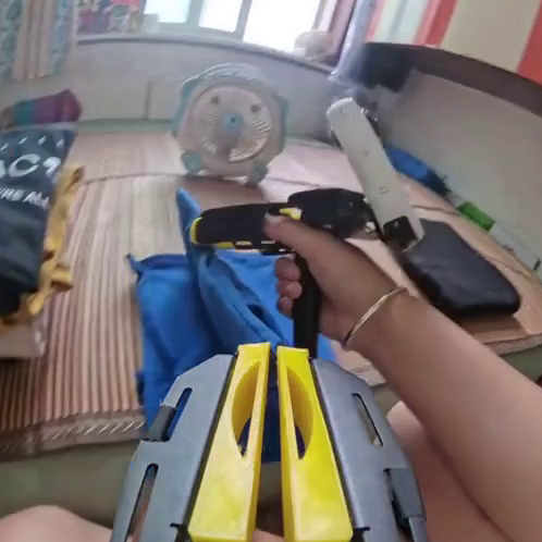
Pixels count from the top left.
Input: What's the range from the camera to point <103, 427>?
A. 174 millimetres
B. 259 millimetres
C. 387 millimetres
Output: B
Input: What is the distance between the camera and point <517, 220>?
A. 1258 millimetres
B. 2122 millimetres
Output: A
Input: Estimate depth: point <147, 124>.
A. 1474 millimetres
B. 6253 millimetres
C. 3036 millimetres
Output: A
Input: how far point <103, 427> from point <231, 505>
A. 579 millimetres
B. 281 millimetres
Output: B
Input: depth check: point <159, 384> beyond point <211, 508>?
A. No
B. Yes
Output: B
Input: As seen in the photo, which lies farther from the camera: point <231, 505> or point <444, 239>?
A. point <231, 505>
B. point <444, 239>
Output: B
